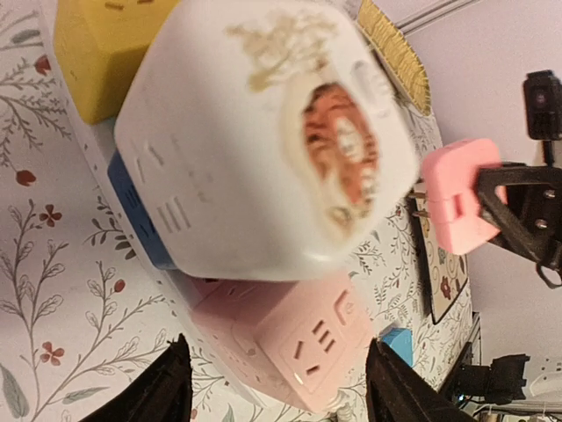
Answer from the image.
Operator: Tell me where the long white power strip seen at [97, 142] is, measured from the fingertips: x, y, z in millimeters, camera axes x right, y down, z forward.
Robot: -90, -83, 33
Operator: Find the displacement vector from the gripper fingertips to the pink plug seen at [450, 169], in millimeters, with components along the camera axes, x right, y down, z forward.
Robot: 100, -74, 61
